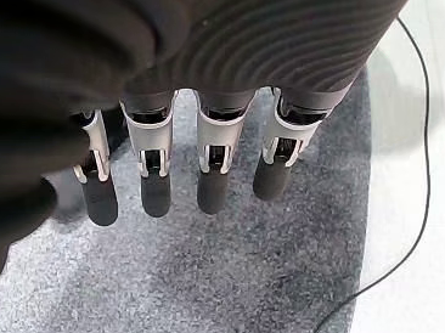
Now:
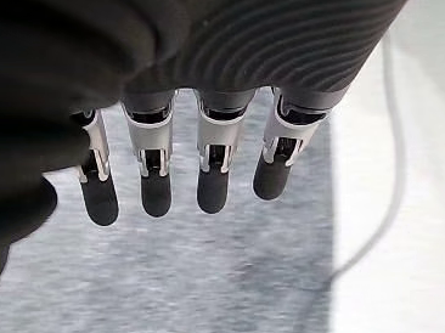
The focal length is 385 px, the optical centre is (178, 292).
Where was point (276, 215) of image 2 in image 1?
[313, 237]
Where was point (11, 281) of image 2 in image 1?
[92, 263]
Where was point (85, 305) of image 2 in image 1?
[148, 289]
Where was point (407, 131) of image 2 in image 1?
[437, 178]
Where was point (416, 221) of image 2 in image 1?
[435, 256]
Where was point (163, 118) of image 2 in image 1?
on the gripper
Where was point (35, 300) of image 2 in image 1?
[109, 280]
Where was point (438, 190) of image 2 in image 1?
out of view
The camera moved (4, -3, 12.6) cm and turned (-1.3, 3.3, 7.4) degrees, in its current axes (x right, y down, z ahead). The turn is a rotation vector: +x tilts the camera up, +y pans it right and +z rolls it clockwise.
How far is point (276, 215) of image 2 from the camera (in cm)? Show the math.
In image 1: (313, 237)
Lens distortion: small
With the camera's turn undone = (313, 237) rotated by (1.3, -3.3, -7.4) degrees = (281, 214)
Disparity in x = 281 − 276 = 5 px, too small to triangulate
Depth by eye ≈ 62.3 cm
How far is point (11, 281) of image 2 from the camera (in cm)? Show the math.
In image 1: (92, 263)
Lens distortion: small
With the camera's turn undone = (92, 263) rotated by (1.3, -3.3, -7.4) degrees = (65, 267)
Disparity in x = 65 − 11 = 54 px
Pixels from centre = 65 − 178 = -113 px
Depth = (focal length × move right − pixels from centre × move ahead) / disparity = (385 × 4 − (-113) × 12.6) / 54 = (1540 − (-1423.8)) / 54 = 2963.8 / 54 = 54.9 cm
